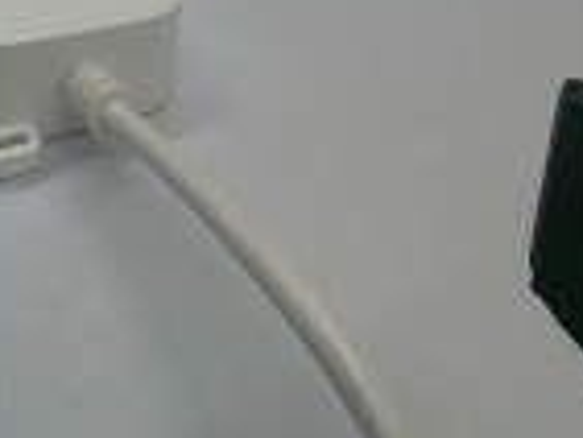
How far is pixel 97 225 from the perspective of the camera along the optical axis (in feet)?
0.690

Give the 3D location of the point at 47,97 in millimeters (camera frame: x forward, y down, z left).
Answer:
(215, -30, 60)

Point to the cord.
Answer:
[274,278]

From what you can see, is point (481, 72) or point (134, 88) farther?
point (481, 72)

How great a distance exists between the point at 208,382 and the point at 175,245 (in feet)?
0.128

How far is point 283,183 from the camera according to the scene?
23.5 centimetres

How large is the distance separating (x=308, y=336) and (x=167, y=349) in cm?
4.4

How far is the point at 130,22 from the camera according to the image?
0.710 feet

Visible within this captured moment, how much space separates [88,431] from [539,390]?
0.095 m

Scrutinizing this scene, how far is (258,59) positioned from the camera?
10.85 inches

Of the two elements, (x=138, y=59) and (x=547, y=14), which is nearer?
(x=138, y=59)

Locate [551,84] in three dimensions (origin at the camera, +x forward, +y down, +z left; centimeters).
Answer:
(29.4, -4.3, -8.1)

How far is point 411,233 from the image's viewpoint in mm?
229

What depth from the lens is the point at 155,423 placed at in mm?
174

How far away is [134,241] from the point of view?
0.208 meters

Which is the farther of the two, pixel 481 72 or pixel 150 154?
pixel 481 72

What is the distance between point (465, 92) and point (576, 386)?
0.109 m

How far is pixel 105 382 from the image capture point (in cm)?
17.8
